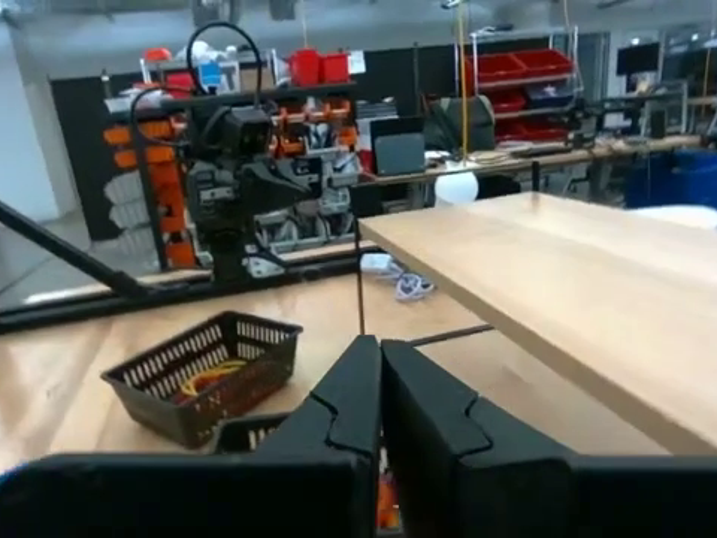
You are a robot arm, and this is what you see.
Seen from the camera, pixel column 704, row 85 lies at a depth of four hundred eighty-nine centimetres.
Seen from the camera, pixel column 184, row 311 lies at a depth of sixty-eight centimetres.
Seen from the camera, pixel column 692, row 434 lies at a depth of fifteen centimetres.
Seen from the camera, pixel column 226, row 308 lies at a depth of sixty-eight centimetres.
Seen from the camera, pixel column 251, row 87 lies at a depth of two hundred fifteen centimetres.
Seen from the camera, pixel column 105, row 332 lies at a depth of sixty-three centimetres.
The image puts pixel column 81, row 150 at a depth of three hundred thirty-eight centimetres.
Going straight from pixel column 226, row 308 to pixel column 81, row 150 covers three hundred thirty-nine centimetres.
